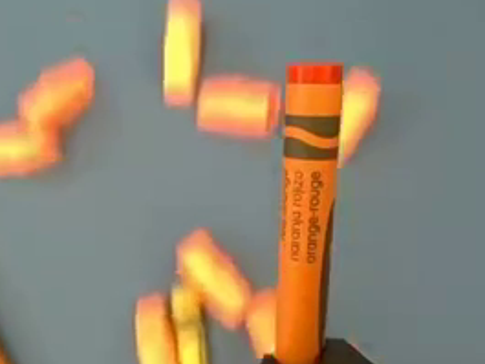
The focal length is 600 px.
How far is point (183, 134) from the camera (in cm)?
18.1
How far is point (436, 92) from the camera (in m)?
0.170
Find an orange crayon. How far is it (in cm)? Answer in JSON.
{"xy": [238, 105], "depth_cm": 17.1}
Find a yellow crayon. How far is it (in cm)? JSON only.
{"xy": [185, 300], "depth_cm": 17.1}
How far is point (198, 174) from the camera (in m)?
0.179
